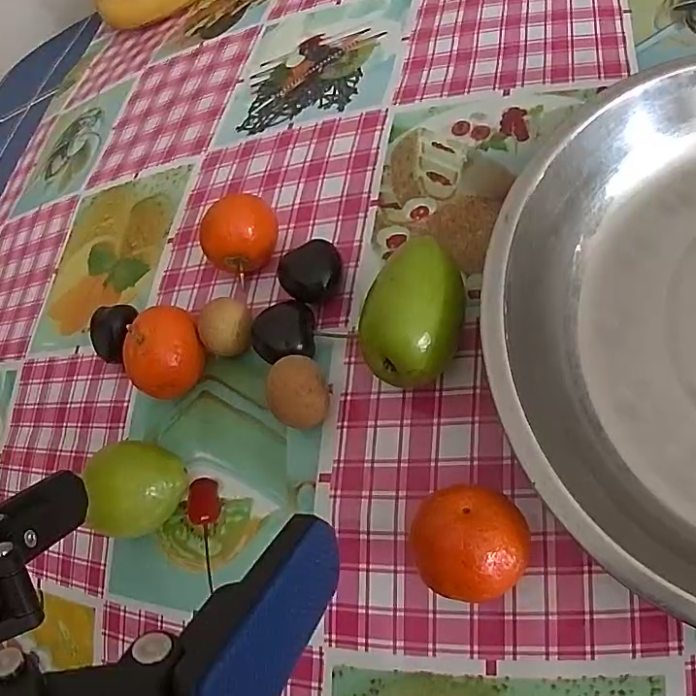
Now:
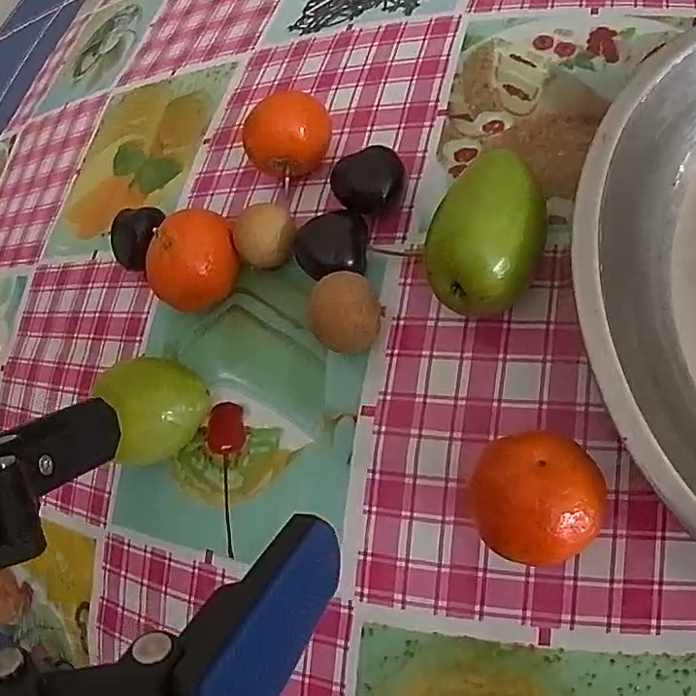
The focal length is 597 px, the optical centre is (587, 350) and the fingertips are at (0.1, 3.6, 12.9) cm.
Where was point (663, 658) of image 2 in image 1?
[599, 681]
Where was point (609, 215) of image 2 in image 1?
[514, 286]
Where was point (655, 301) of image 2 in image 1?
[564, 361]
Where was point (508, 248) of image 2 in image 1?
[429, 323]
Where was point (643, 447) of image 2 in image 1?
[549, 490]
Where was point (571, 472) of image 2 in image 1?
[493, 517]
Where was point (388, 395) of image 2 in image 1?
[341, 463]
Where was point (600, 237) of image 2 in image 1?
[506, 307]
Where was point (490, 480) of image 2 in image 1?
[424, 529]
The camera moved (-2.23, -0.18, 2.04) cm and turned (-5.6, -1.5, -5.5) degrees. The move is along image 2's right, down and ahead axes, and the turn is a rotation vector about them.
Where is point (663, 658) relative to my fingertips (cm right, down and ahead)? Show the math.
In image 1: (599, 681)
Lens distortion: too large to triangulate
Depth: about 15.3 cm
Right of the camera: about 2.2 cm
Down from the camera: about 8.8 cm
From the fingertips = (right, down, depth) - fingertips = (2.2, 8.8, 15.3) - (0.1, 3.6, 12.9) = (2.1, 5.2, 2.4) cm
Between the fingers? no
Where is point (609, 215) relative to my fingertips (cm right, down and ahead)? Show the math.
In image 1: (514, 286)
Lens distortion: small
Without the rotation = (514, 286) rotated by (5.6, 1.5, 5.5) degrees = (538, 220)
Parallax in x = 538 - 609 = -71 px
Pixels from centre = 538 - 587 = -49 px
Depth = (focal length * move right - pixels from centre * move ahead) / parallax = (597 * (-2.23) - (-49) * 2.04) / (-71) = (-1331.31 - (-99.96)) / (-71) = -1231.35 / (-71) = 17.3 cm
Right of the camera = (x - centre x) * depth / focal length = (609 - 587) * 17.3 / 597 = 0.6 cm
Down from the camera = (y - centre y) * depth / focal length = (215 - 350) * 17.3 / 597 = -3.9 cm
From the fingertips = (right, down, depth) - fingertips = (0.6, -3.9, 17.3) - (0.1, 3.6, 12.9) = (0.5, -7.5, 4.4) cm
Between the fingers? no
